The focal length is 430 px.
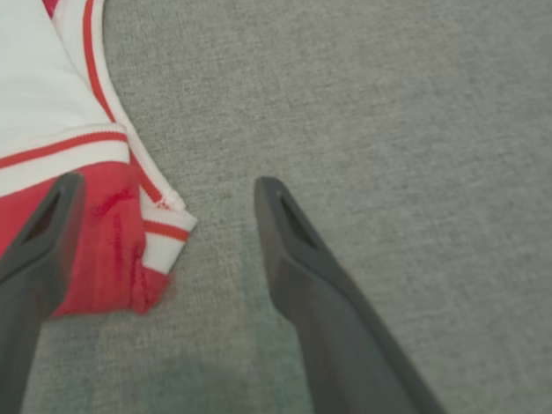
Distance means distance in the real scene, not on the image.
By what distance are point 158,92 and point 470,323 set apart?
119mm

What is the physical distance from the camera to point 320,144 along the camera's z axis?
148mm

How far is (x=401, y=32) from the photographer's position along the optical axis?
17.1 centimetres

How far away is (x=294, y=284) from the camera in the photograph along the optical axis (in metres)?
0.084

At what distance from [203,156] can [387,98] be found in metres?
0.067

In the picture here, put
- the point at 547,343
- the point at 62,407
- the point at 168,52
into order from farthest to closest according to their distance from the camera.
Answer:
the point at 168,52, the point at 547,343, the point at 62,407

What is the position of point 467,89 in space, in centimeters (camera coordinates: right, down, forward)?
(6.5, -4.1, 16.4)

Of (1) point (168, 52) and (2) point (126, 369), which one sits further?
(1) point (168, 52)

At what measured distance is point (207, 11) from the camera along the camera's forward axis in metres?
0.167

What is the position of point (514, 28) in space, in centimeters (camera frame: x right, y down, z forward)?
(8.8, -6.7, 17.7)

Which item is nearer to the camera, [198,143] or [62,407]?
[62,407]

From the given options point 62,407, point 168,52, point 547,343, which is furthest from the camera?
point 168,52

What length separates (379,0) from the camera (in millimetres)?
177

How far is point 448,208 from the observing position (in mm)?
146

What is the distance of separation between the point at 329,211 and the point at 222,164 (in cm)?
3.6

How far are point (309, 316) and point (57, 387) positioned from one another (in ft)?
0.259

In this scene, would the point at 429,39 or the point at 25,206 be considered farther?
the point at 429,39

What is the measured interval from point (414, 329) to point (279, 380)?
0.129ft

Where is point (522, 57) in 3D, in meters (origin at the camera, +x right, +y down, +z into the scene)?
(0.087, -0.054, 0.172)

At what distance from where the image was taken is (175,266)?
5.02 inches

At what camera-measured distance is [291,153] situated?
0.146 meters

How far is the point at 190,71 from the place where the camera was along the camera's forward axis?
0.506 feet

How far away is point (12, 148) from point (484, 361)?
151 millimetres
